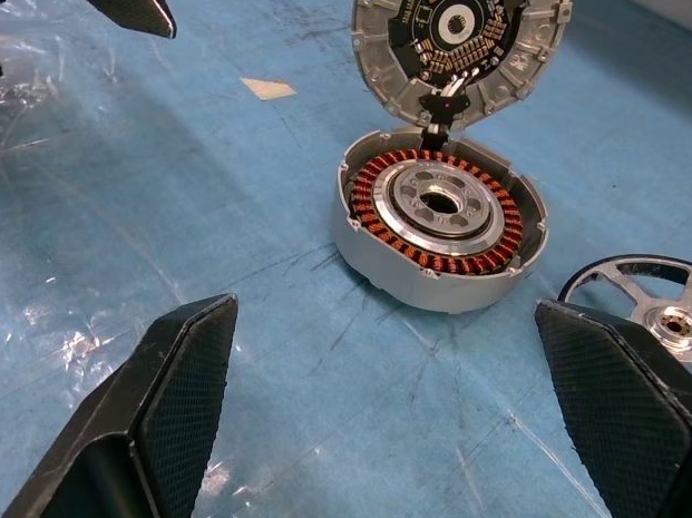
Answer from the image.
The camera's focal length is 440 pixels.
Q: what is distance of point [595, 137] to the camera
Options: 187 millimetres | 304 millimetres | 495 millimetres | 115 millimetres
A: 304 millimetres
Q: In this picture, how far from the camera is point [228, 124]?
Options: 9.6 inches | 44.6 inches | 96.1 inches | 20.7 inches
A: 9.6 inches
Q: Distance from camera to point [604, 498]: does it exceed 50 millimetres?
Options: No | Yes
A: Yes
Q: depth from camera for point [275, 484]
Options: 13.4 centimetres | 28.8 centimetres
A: 13.4 centimetres
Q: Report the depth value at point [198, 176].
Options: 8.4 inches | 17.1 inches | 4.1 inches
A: 8.4 inches
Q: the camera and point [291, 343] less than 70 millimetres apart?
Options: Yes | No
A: No
